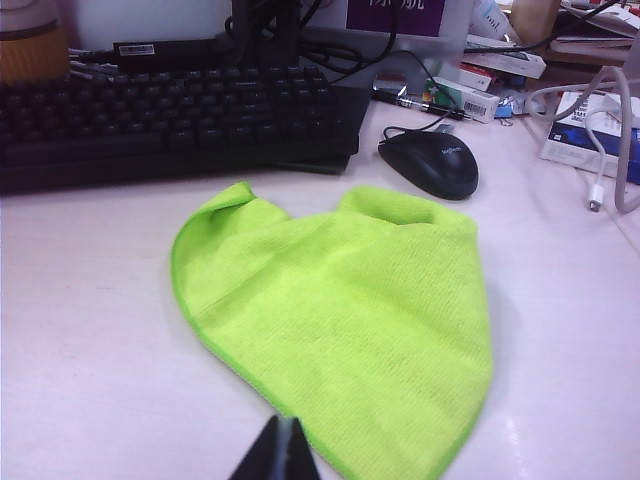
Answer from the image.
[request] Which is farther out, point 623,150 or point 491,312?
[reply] It's point 623,150.
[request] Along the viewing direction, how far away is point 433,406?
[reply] 8.8 inches.
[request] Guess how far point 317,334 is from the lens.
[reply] Estimated at 9.9 inches.
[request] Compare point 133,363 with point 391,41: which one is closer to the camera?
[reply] Point 133,363, by the look of it.
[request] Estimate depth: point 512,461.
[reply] It's 8.5 inches away.
